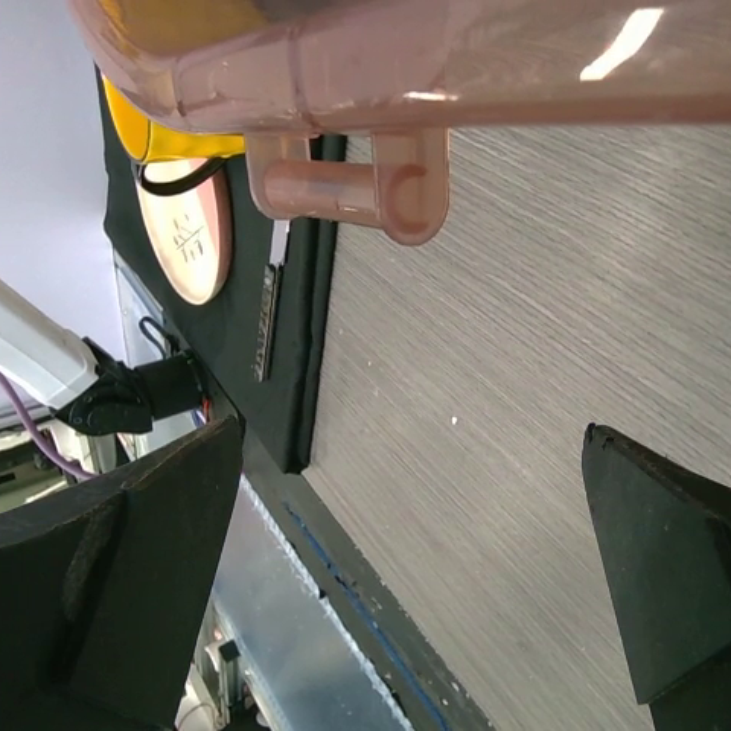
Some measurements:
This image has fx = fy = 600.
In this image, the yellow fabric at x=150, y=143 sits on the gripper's left.
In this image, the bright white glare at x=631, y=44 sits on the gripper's right.
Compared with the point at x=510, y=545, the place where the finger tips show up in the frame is higher.
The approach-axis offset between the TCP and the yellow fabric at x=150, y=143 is 22.5 cm.
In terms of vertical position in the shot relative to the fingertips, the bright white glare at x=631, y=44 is further up.
